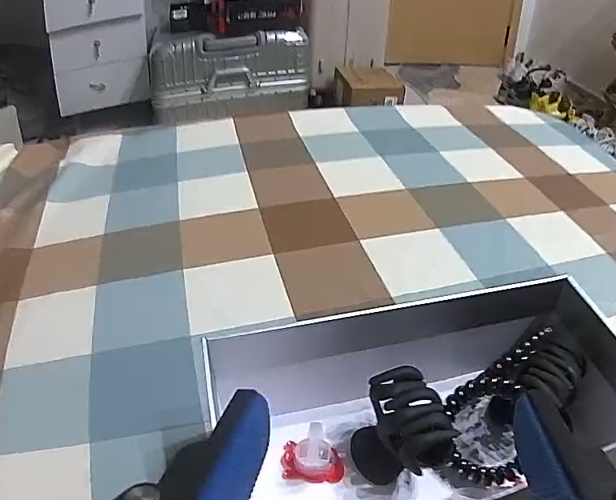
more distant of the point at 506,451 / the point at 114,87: point at 114,87
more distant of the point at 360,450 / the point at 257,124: point at 257,124
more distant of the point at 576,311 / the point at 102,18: point at 102,18
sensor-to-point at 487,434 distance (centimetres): 22.2
